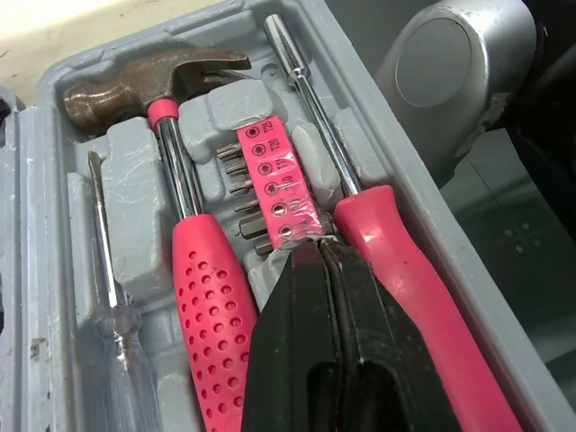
please estimate depth for the hammer near (154, 85)
In centimeters, please.
=> 12.9 cm
please estimate depth for the pink screwdriver near (405, 253)
In centimeters, please.
=> 9.2 cm
please estimate depth for the pink bit holder near (271, 175)
In centimeters, please.
=> 10.8 cm
